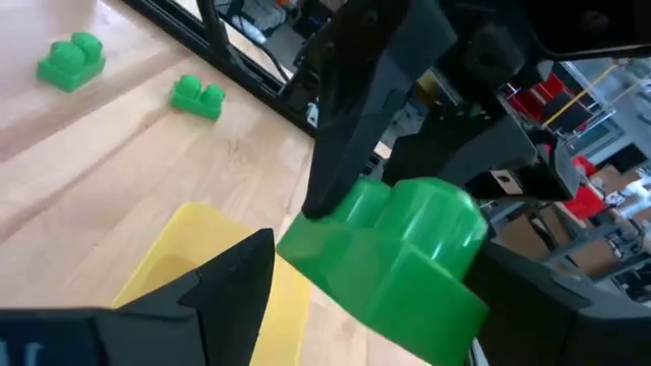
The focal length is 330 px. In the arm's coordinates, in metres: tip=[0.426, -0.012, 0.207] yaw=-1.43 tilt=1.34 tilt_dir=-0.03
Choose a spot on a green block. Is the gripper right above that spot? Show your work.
Green block: at (73, 62)
Where the gripper would land: (358, 240)
Error right in the image ≈ -0.200 m
Error up in the image ≈ 0.250 m
Image right, in the arm's axes = (cos(yaw), sin(yaw)) = (cos(-1.43), sin(-1.43)) = (0.140, -0.990)
Image up, in the arm's axes = (-sin(yaw), cos(yaw)) = (0.990, 0.140)
Move = error right × image right + error up × image up = -0.200 × (0.140, -0.990) + 0.250 × (0.990, 0.140) = (0.220, 0.233) m
New position = tip + move = (0.426, -0.012) + (0.220, 0.233) = (0.646, 0.221) m
Length of the move = √(0.220² + 0.233²) = 0.320 m
Lined up (within 0.02 m)? 0.320 ≥ 0.02, so no
